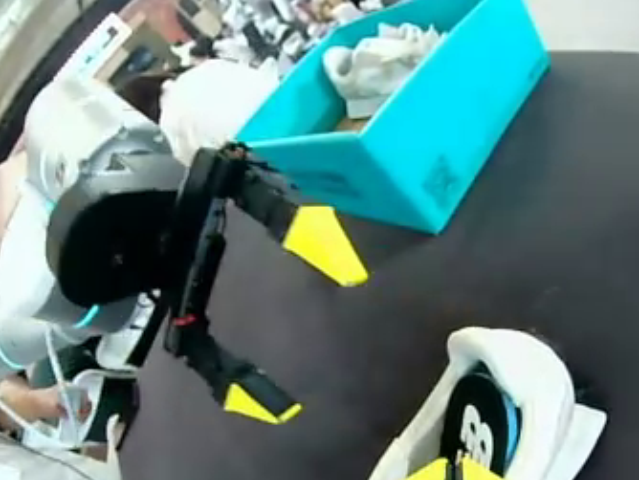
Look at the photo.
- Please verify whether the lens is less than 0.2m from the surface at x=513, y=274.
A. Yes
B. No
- B
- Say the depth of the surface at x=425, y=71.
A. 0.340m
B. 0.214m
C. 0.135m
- A
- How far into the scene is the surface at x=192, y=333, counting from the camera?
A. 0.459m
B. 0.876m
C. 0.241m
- C
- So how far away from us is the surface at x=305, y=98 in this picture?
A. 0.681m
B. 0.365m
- A
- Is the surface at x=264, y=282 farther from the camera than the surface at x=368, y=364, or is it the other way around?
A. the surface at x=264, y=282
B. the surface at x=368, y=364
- A
